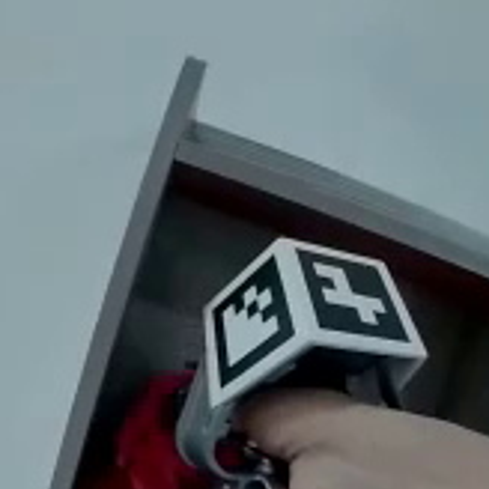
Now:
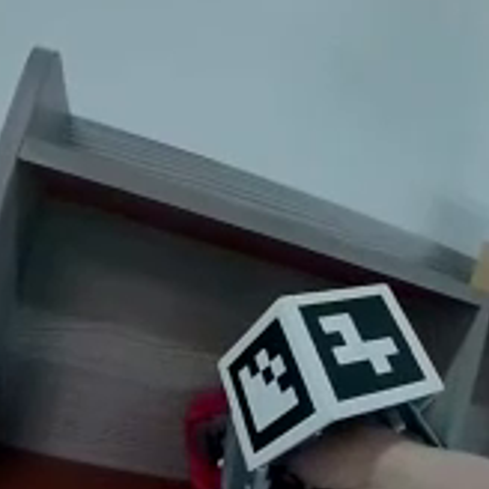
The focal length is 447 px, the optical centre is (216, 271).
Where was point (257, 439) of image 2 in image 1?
moved
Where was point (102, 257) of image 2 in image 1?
[219, 260]
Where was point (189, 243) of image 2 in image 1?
hidden
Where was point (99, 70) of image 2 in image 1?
[218, 80]
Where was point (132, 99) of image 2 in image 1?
[249, 110]
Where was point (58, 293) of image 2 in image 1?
[175, 293]
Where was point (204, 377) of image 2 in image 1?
hidden
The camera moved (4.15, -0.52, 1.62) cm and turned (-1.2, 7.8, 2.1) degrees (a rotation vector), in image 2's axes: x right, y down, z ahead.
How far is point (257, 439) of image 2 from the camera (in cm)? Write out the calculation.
In image 1: it moved, so can't triangulate
Depth ≈ 21.2 cm
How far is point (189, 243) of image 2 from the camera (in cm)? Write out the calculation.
In image 1: hidden, so can't triangulate
Depth ≈ 35.9 cm
